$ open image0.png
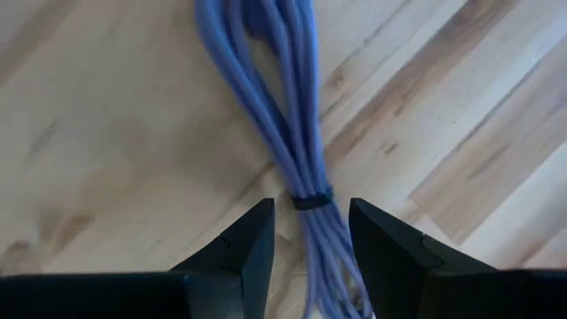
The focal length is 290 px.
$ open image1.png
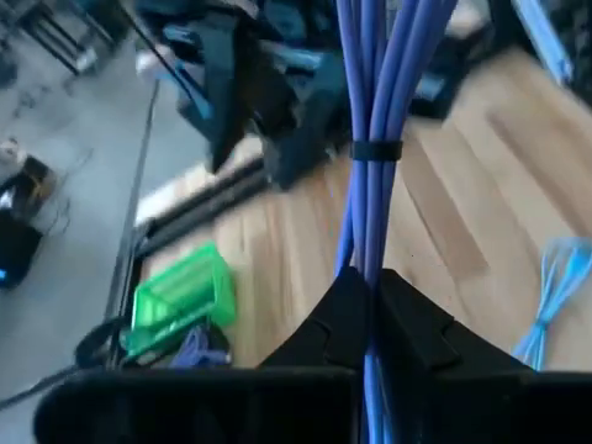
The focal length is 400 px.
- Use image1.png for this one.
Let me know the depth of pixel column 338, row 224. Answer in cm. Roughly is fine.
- About 56 cm.
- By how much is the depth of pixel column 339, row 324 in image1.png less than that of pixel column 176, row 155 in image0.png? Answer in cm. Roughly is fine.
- 3 cm.
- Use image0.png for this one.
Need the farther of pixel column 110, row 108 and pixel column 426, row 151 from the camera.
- Pixel column 426, row 151.
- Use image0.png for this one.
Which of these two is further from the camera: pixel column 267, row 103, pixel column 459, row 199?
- Pixel column 459, row 199.
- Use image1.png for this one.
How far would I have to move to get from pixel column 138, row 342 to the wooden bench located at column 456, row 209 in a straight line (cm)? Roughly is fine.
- About 47 cm.
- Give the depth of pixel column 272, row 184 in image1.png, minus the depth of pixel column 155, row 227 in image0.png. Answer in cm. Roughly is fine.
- 59 cm.
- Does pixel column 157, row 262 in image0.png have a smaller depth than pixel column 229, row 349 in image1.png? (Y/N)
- Y.
